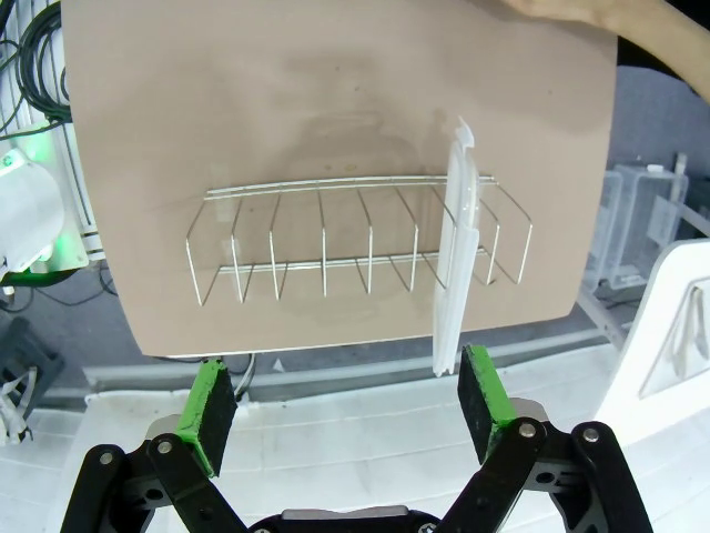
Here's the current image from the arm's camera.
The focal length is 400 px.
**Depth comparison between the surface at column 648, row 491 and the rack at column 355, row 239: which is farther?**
The surface at column 648, row 491.

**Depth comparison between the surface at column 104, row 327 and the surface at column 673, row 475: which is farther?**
The surface at column 104, row 327.

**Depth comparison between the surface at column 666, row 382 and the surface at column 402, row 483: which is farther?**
The surface at column 402, row 483.

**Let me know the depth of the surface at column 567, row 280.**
49.3 cm.

